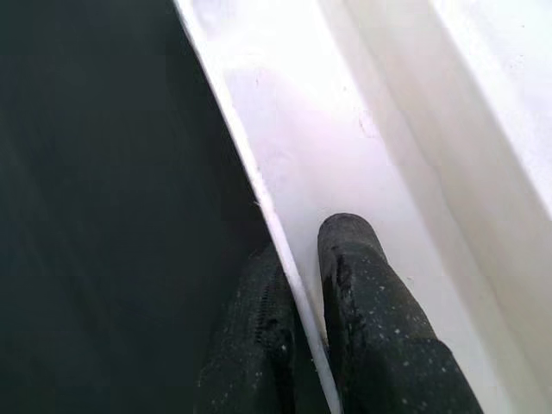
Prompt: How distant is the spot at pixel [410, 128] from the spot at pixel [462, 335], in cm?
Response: Somewhere around 8.1 cm.

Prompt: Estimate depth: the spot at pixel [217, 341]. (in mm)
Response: Around 63 mm.

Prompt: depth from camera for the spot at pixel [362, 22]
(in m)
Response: 0.151 m from the camera.

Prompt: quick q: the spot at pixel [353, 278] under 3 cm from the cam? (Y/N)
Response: N.

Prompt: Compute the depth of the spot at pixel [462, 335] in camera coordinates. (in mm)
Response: The spot at pixel [462, 335] sits about 121 mm away.

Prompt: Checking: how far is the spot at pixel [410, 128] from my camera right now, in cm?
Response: Looks like 14.4 cm.

